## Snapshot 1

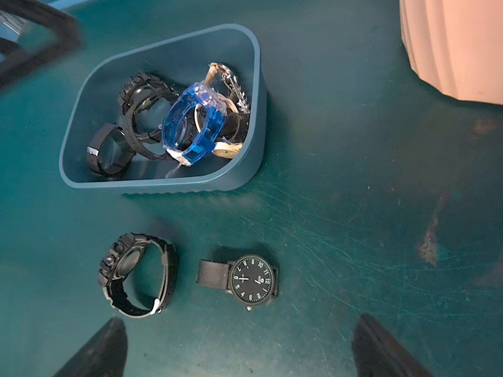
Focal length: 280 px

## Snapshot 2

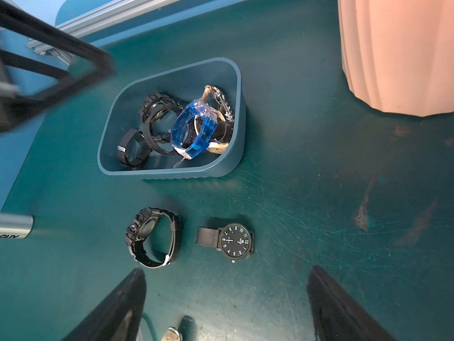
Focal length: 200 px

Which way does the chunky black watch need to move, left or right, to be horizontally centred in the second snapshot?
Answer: Right.
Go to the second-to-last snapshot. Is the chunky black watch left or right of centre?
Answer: Left.
